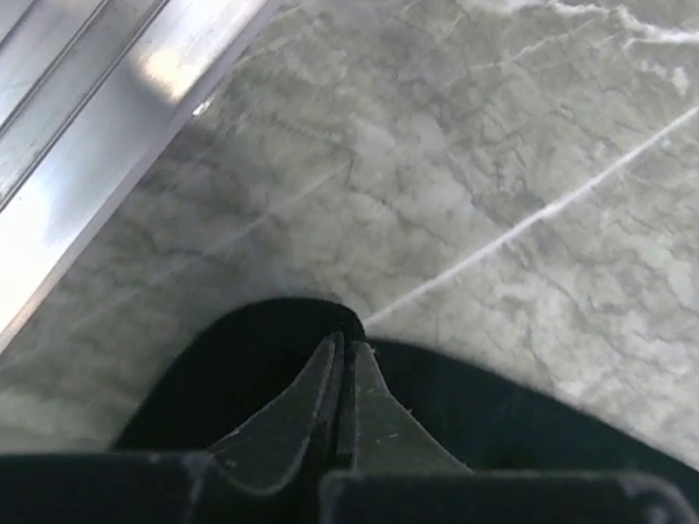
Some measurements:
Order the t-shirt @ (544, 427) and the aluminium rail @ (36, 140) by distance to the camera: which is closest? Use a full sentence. Looking at the t-shirt @ (544, 427) and the aluminium rail @ (36, 140), the camera sits closer to the aluminium rail.
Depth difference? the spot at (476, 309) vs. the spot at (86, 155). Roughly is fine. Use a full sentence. How much farther the spot at (476, 309) is than the spot at (86, 155) from the camera: 50 mm.
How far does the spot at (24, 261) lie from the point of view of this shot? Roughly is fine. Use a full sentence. The distance from the camera to the spot at (24, 261) is 134 mm.
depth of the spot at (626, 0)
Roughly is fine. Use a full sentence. The distance from the camera to the spot at (626, 0) comes out to 166 mm.
